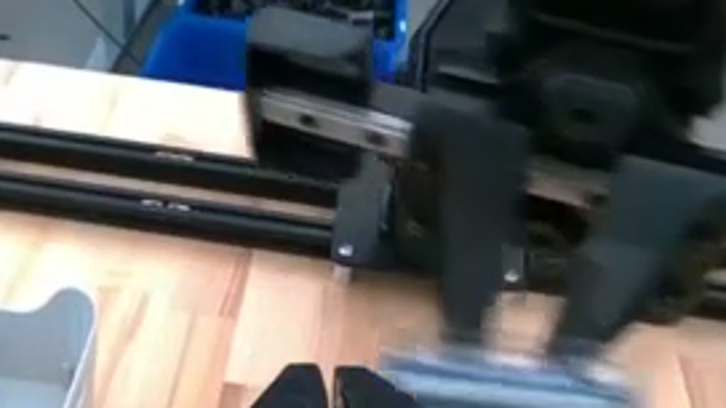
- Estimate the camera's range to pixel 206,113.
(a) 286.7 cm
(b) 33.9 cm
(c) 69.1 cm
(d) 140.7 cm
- (c) 69.1 cm
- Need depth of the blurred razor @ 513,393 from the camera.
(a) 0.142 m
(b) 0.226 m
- (a) 0.142 m
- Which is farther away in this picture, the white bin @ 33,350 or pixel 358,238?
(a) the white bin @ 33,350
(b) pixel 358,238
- (b) pixel 358,238
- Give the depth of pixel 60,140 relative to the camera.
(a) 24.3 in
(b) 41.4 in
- (a) 24.3 in
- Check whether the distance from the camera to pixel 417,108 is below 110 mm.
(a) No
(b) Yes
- (a) No
